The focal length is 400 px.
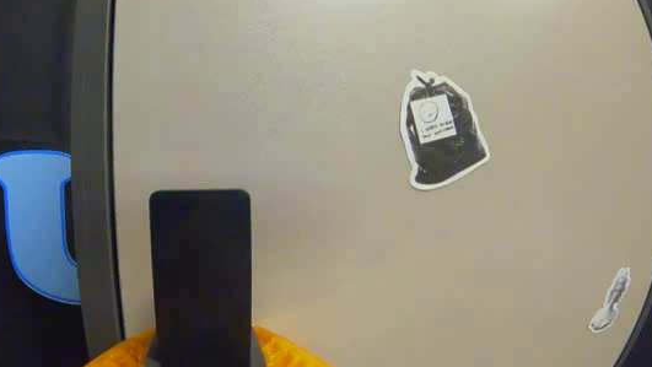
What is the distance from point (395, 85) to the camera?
6.00 inches

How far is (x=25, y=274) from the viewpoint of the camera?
471mm

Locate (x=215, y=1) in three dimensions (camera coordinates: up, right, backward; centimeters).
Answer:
(7.9, -3.9, -13.2)

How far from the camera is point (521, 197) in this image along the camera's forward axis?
173 mm

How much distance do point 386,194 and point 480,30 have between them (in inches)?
3.92

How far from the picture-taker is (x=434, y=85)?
0.157 m

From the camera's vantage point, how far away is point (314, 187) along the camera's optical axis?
0.145 m

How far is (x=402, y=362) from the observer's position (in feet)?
0.531

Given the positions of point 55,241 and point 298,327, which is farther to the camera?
point 55,241

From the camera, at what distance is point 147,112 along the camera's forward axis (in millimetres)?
127

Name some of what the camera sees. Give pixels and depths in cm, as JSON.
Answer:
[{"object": "tall beige cabinet door", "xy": [371, 104], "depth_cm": 15.0}, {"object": "black vertical handle", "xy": [201, 313], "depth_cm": 10.6}]

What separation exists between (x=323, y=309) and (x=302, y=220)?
42 mm

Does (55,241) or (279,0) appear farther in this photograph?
(55,241)

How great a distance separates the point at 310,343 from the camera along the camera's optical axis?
149mm

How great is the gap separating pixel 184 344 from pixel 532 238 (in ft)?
0.536

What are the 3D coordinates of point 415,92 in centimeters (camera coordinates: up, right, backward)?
(4.0, 3.8, -15.5)

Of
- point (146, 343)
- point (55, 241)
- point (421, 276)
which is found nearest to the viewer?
point (146, 343)

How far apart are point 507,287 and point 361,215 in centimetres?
9.4
